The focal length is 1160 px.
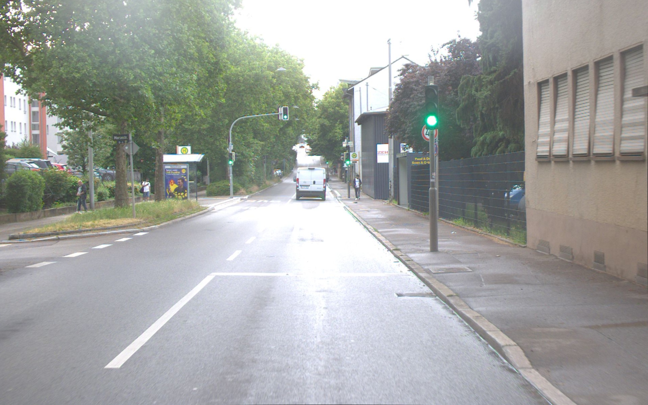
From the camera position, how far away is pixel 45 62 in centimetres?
4165

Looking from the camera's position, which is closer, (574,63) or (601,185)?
(601,185)

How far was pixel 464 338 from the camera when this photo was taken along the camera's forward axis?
37.2ft

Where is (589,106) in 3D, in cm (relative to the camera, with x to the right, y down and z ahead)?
(420, -143, 1813)

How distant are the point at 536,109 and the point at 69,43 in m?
18.5

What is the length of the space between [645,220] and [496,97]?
34.7 feet

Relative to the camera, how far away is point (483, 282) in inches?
632

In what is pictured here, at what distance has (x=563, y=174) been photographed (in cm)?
2005

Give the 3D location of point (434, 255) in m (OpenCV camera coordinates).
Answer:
(2.12, 1.07, 21.75)

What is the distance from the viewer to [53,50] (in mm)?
37274

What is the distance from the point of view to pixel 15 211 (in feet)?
148

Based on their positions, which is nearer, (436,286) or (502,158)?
(436,286)

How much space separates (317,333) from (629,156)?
6074 mm

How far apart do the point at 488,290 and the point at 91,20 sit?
2484 cm

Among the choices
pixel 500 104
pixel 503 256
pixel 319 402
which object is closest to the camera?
pixel 319 402

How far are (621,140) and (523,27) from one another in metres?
10.2

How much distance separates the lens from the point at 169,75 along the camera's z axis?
38.0 metres

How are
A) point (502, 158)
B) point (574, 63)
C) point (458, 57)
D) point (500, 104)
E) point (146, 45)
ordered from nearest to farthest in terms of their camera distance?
point (574, 63)
point (500, 104)
point (502, 158)
point (146, 45)
point (458, 57)

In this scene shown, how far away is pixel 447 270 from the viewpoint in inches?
729

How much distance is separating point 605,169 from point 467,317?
5.17 metres

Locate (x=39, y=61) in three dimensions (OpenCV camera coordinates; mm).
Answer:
(-9607, -4618, 39319)

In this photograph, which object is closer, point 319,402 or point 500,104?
point 319,402

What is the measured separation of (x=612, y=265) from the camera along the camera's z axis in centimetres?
1662
